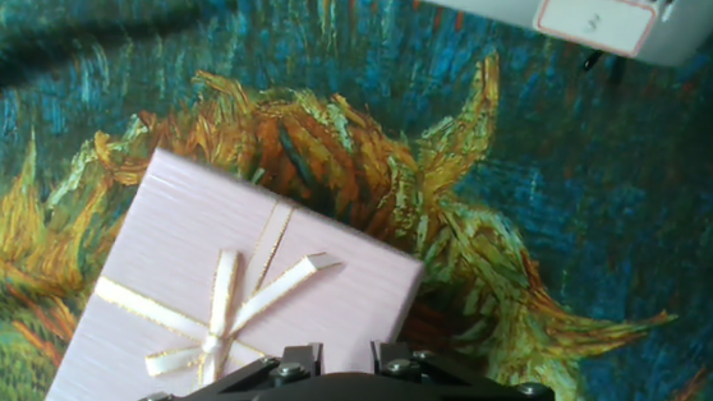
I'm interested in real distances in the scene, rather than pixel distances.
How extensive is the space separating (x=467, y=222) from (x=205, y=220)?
0.15 metres

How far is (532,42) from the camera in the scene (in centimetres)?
31.0

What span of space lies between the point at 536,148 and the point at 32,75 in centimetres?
32.0

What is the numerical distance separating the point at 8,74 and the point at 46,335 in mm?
182

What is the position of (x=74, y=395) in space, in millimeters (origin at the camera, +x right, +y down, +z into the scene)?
(-143, 99, 295)

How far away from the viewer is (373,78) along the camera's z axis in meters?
0.33

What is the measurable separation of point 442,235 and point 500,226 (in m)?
0.03

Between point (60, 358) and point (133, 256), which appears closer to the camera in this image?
point (133, 256)

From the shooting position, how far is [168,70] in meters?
0.36

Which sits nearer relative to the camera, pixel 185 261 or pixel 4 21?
pixel 185 261

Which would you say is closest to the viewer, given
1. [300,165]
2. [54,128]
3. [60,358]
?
[300,165]

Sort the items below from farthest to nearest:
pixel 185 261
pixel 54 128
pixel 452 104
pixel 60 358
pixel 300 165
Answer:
pixel 60 358
pixel 54 128
pixel 300 165
pixel 452 104
pixel 185 261

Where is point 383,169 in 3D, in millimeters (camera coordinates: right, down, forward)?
(16, -19, 342)

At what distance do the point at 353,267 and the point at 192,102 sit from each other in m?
0.16

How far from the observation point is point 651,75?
29.9 cm

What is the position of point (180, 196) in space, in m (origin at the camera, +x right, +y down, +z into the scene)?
(-0.090, -0.002, 0.297)

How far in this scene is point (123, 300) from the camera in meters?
0.30

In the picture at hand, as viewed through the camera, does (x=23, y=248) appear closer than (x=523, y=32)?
No

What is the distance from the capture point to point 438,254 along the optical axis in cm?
34.0

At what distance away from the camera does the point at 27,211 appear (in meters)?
0.40

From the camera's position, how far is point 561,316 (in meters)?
0.33

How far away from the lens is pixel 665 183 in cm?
30.6

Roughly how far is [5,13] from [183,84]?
0.10 meters
